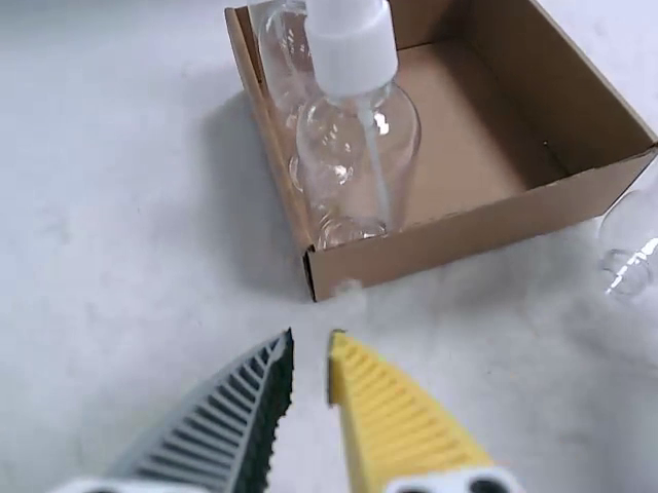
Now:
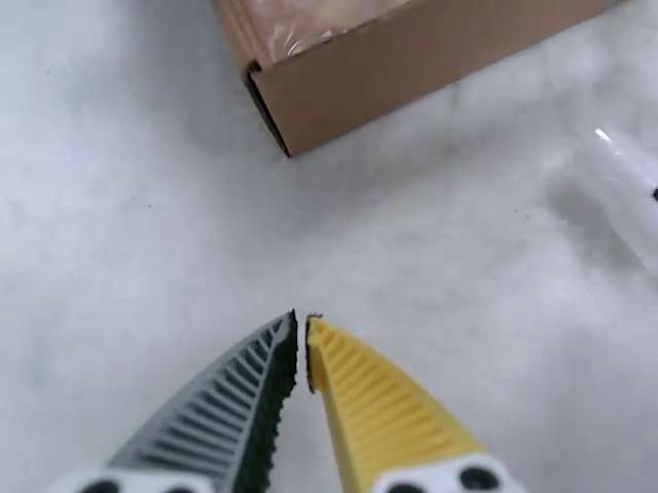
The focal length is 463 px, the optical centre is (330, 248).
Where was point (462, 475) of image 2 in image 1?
on the gripper
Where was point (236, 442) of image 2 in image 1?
on the gripper
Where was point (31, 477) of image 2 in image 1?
out of view
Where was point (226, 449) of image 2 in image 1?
on the gripper
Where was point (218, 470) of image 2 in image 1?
on the gripper
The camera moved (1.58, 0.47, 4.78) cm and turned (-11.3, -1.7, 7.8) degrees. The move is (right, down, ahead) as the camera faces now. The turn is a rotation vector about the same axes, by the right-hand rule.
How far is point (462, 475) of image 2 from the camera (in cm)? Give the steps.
Match in image 1: it moves with the camera, so can't triangulate
Estimated depth ≈ 7.9 cm
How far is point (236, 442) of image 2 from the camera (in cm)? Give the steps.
Match in image 1: it moves with the camera, so can't triangulate
Estimated depth ≈ 8.6 cm
